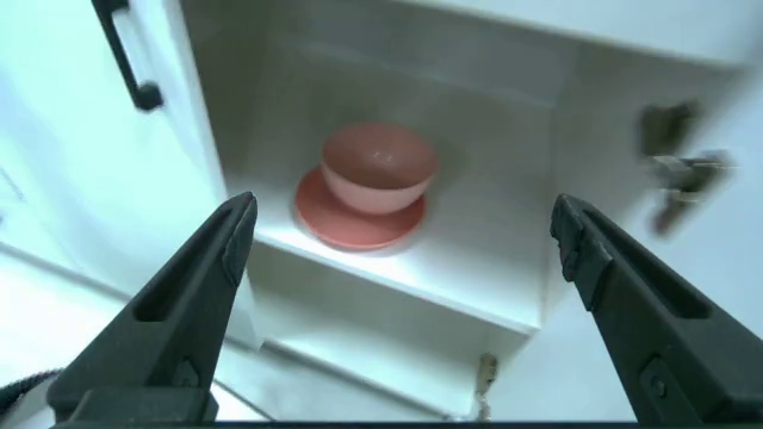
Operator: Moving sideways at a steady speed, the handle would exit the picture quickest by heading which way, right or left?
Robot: Left
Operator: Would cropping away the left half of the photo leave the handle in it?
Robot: No
